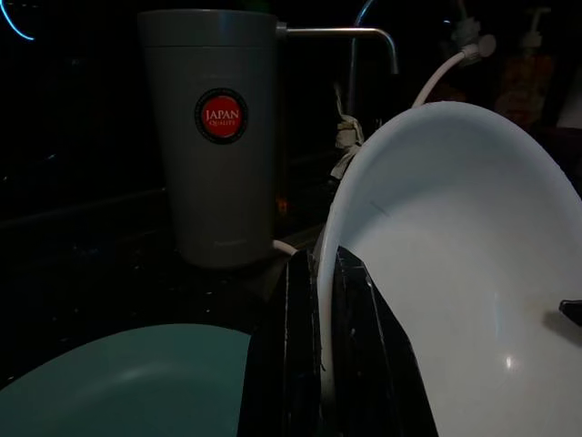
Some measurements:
**Is pixel (328,368) less than 120 millimetres away from where the picture was taken?**
Yes.

**What's the length of the vector from pixel (480,227) to the grey tumbler near (214,127)?**
252 millimetres.

**Would you say the grey tumbler near (214,127) or pixel (511,360) is farther from the camera?**
The grey tumbler near (214,127).

**How far does the camera sit from pixel (355,82)?**
528 millimetres.

**does pixel (542,384) sit further than 200 millimetres away from the lens**
No.

